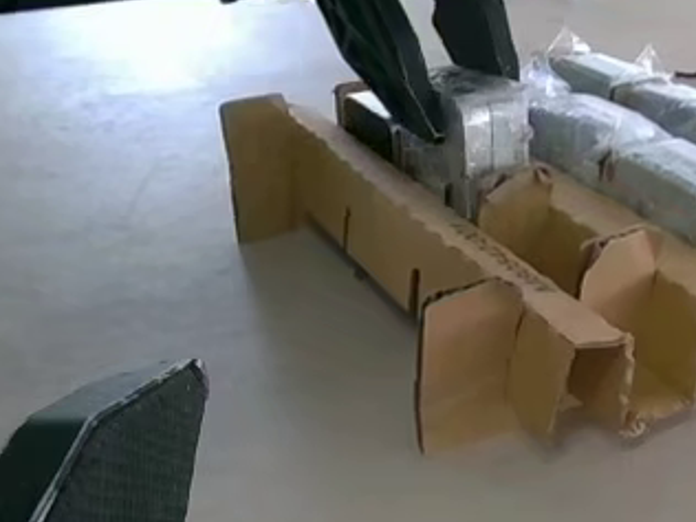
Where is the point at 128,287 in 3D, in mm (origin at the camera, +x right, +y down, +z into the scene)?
(-69, 8, 285)

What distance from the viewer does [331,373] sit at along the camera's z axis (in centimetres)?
25.3

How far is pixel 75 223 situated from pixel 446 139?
14.2 cm

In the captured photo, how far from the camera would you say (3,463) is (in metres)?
0.071

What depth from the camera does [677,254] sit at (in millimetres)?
232

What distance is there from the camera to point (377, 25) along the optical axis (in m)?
0.265

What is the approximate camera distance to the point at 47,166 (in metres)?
0.374

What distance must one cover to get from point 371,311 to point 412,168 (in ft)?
0.160

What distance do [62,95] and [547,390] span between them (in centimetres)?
33.2

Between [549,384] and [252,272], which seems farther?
[252,272]

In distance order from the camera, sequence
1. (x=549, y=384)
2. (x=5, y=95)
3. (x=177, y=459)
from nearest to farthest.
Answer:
(x=177, y=459) → (x=549, y=384) → (x=5, y=95)

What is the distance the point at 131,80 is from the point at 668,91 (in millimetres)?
289

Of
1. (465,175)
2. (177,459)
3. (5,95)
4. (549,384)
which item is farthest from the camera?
(5,95)

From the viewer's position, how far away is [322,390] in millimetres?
246

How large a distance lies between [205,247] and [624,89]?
159 millimetres

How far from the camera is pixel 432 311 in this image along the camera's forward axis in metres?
0.202

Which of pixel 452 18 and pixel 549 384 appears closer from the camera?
pixel 549 384

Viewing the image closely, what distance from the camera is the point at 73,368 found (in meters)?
0.247

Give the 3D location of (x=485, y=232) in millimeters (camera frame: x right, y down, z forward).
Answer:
(41, -9, 258)

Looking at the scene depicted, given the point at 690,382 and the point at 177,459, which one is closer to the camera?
the point at 177,459

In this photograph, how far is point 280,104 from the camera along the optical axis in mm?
303

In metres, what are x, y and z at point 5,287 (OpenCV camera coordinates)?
(-0.107, 0.009, 0.286)

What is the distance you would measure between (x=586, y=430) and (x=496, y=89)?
111mm
